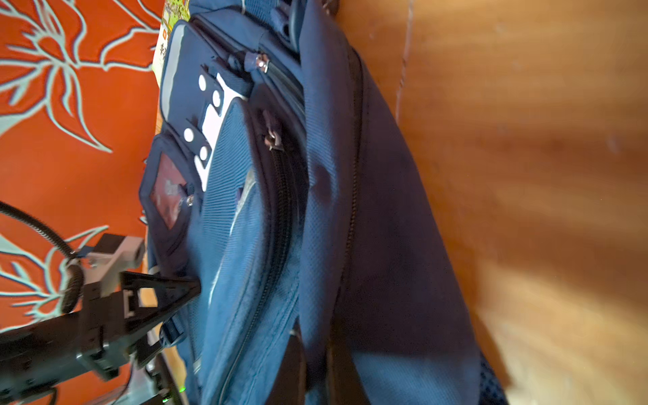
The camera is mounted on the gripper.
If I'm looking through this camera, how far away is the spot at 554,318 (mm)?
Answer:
102 millimeters
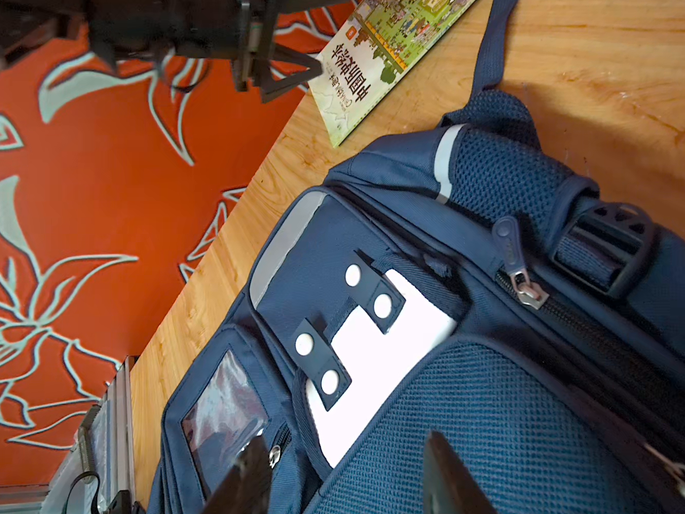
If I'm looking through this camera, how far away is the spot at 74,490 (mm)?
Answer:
542 millimeters
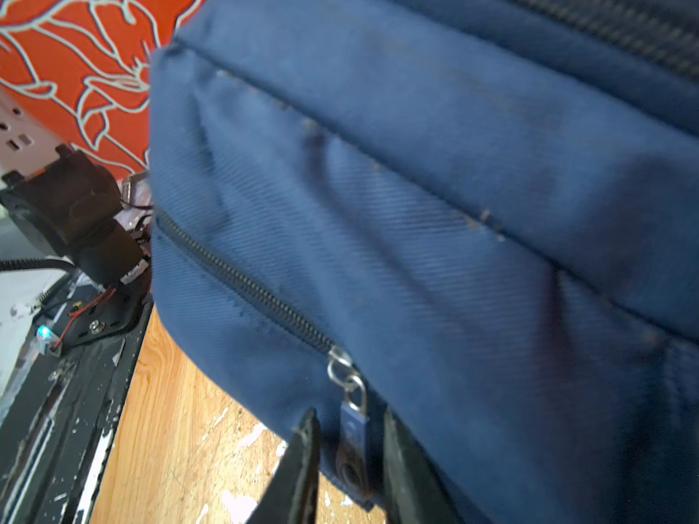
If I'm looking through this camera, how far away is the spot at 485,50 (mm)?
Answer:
60 millimeters
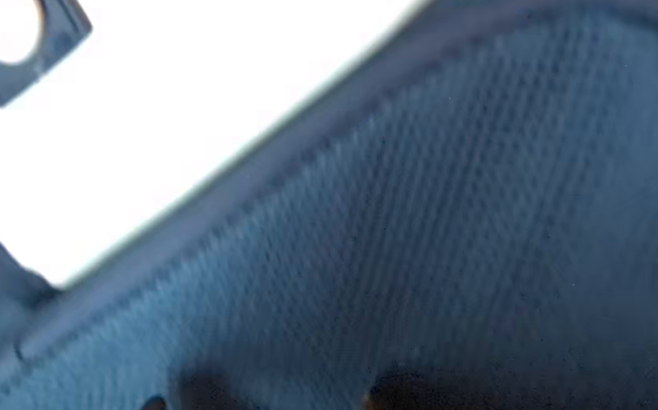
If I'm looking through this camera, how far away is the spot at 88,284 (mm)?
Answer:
97 millimeters
